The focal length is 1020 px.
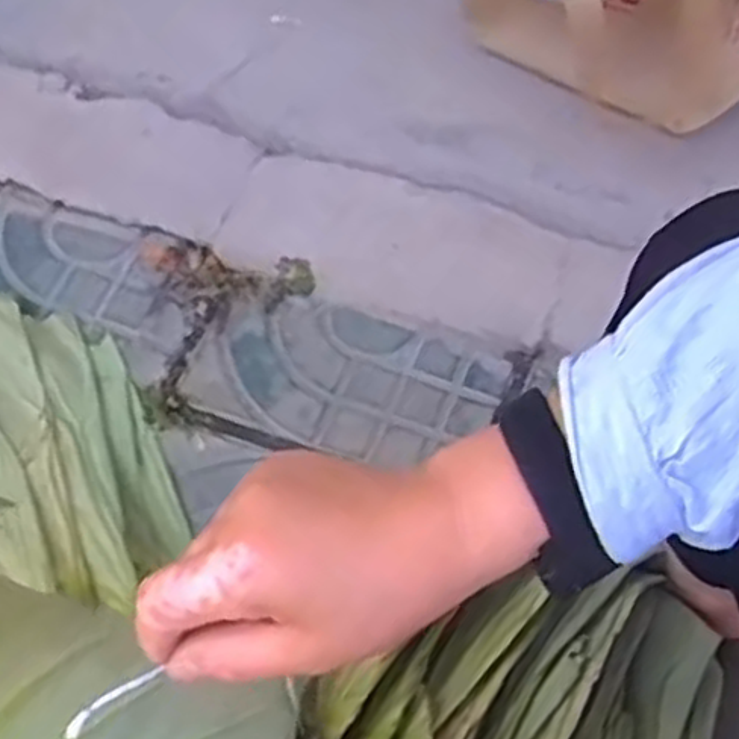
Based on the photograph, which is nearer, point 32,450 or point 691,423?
point 691,423

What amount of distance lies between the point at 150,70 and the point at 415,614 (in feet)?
2.887

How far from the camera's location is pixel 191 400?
37.64 inches

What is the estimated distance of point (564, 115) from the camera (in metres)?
0.981

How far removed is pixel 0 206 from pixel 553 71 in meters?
0.569

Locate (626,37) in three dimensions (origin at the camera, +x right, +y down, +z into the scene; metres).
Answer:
(0.221, -0.285, 0.863)

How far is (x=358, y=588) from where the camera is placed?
14.33 inches

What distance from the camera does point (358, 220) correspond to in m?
1.013

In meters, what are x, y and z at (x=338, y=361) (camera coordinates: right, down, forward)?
(-0.028, -0.007, 0.961)

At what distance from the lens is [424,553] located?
1.213 feet

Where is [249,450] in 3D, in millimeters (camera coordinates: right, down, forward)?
(-107, 74, 933)

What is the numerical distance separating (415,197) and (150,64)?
342 mm

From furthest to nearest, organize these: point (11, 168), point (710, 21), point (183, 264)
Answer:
point (11, 168)
point (183, 264)
point (710, 21)

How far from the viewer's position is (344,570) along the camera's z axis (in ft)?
1.186

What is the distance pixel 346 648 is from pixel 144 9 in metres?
0.884

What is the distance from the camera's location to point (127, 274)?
102.4 centimetres

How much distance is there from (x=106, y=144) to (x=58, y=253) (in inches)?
5.21

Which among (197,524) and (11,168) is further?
(11,168)

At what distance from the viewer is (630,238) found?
0.913 metres

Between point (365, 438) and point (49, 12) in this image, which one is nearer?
point (365, 438)

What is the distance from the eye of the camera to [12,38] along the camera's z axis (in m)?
1.113

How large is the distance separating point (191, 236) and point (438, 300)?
0.900 ft

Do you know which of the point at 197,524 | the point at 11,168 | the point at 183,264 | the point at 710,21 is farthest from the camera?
the point at 11,168
